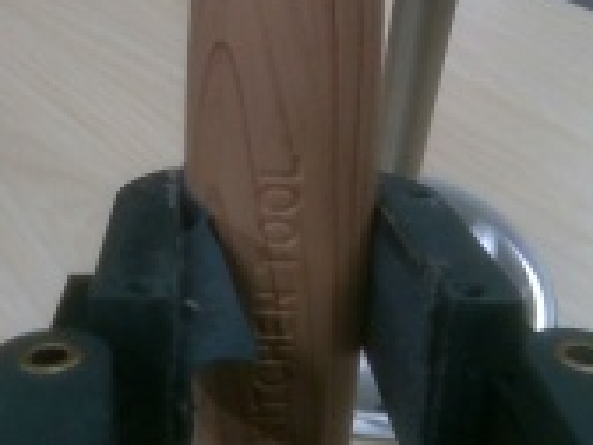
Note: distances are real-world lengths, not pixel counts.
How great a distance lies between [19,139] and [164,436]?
0.348m

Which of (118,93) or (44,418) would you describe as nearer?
(44,418)

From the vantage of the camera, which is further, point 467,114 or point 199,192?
point 467,114

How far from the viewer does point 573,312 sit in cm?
33.4

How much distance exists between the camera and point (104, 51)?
0.451 m

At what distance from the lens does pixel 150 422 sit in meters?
0.078

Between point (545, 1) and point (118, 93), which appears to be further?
point (545, 1)

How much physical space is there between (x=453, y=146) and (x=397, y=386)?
32.6cm

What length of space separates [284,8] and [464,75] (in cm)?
37.9

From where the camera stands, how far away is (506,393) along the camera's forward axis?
0.078 meters

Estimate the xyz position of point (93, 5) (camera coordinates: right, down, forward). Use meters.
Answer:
(-0.134, -0.143, 0.486)

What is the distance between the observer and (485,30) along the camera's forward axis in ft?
1.567

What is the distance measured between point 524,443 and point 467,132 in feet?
1.150

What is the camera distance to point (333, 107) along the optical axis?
0.088 meters

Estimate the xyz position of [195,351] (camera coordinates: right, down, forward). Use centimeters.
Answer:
(-1.1, 1.4, 8.1)

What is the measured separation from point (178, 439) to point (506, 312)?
0.036 m

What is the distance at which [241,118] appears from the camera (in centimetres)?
8.8

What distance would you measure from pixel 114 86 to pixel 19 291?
0.149 meters

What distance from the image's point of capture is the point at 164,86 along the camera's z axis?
0.429 meters

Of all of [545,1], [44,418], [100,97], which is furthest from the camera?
[545,1]

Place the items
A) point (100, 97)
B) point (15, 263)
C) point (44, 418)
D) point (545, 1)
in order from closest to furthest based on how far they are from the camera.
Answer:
point (44, 418), point (15, 263), point (100, 97), point (545, 1)

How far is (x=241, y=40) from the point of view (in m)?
0.085

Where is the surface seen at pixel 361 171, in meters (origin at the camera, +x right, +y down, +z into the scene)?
(0.007, -0.006, 0.093)
